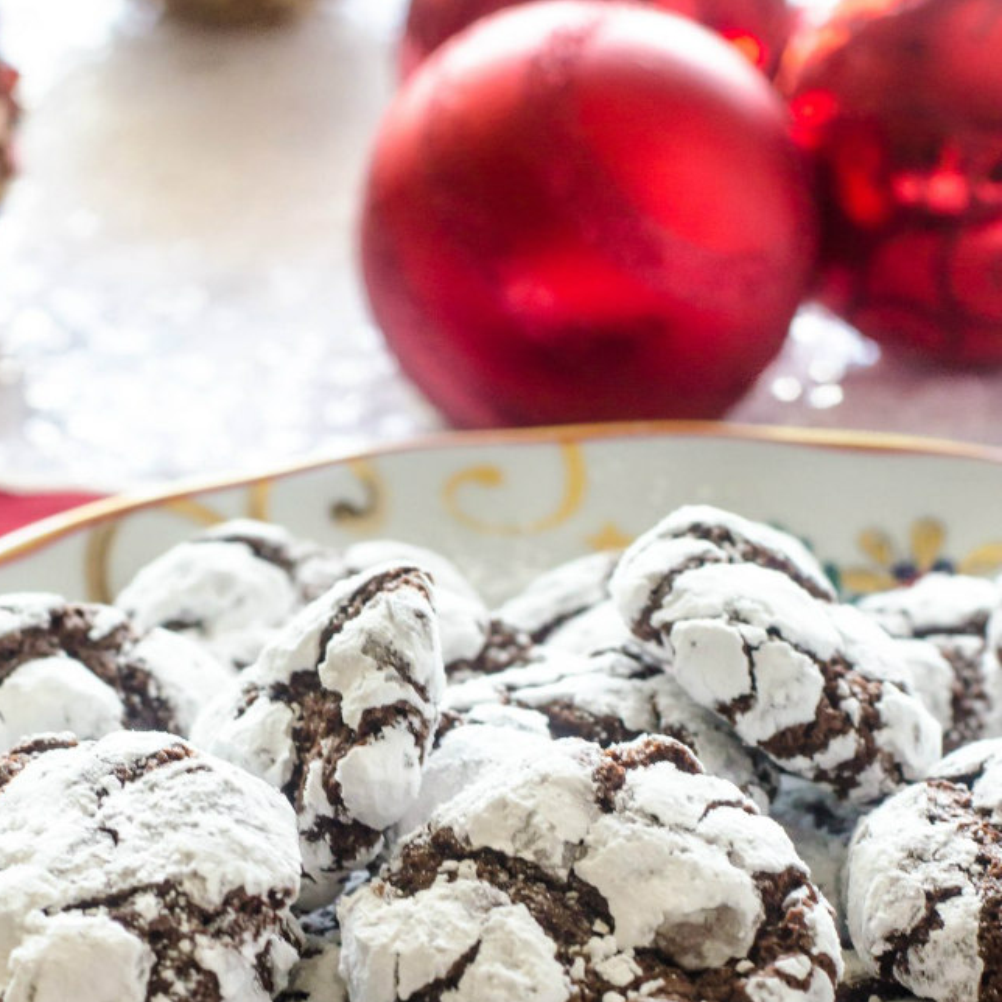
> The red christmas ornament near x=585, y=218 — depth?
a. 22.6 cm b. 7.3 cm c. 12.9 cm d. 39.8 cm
d
